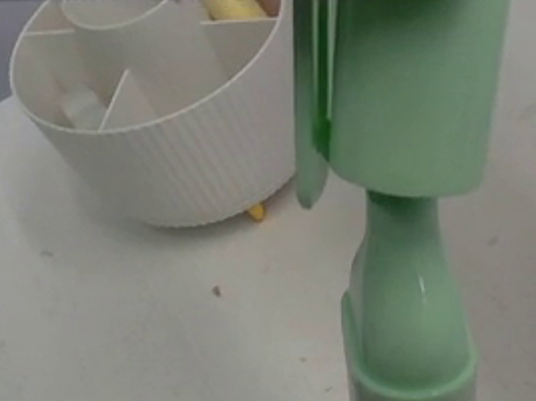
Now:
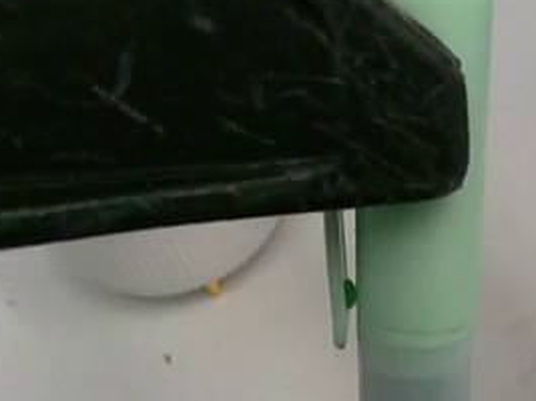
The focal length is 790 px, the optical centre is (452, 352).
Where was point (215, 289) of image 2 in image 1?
[259, 213]
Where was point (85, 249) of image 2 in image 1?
[116, 176]
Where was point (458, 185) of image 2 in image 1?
moved
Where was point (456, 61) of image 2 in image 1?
moved
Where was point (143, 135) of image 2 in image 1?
moved
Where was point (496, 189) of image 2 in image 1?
out of view
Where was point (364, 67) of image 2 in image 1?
moved
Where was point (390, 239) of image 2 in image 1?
moved
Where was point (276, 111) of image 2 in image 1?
moved
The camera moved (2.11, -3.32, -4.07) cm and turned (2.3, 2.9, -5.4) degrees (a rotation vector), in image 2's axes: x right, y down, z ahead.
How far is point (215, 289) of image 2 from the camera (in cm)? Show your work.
Match in image 1: (259, 213)
Lens distortion: small
Corrected for the turn = (259, 213) rotated by (-2.3, -2.9, 5.4) degrees = (230, 224)
Disparity in y = 224 - 289 = -65 px
Pixels from centre = 224 - 352 = -128 px
Depth = (focal length * move down - pixels from centre * move ahead) / disparity = (790 * (-3.32) - (-128) * (-4.07)) / (-65) = (-2622.8 - 520.96) / (-65) = -3143.76 / (-65) = 48.4 cm
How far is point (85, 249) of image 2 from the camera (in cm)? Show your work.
Match in image 1: (116, 176)
Lens distortion: small
Corrected for the turn = (116, 176) rotated by (-2.3, -2.9, 5.4) degrees = (88, 172)
Disparity in y = 172 - 249 = -77 px
Pixels from centre = 172 - 352 = -180 px
Depth = (focal length * move down - pixels from centre * move ahead) / disparity = (790 * (-3.32) - (-180) * (-4.07)) / (-77) = (-2622.8 - 732.6) / (-77) = -3355.4 / (-77) = 43.6 cm
